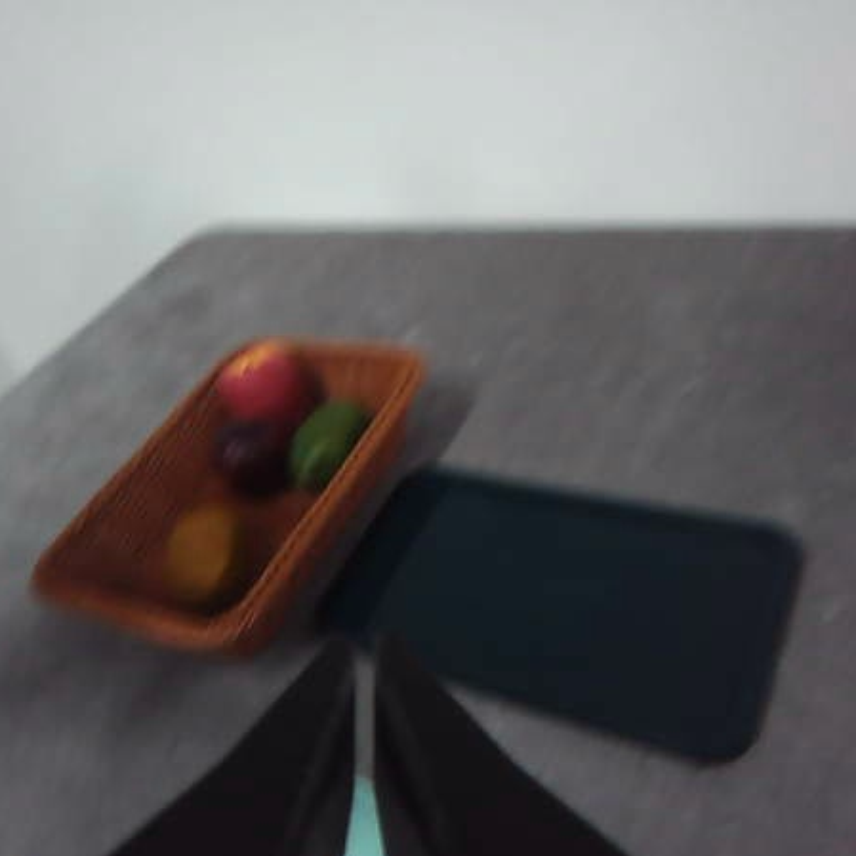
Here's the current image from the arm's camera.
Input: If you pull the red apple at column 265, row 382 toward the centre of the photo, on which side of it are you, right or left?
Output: right
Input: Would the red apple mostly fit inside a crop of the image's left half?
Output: yes
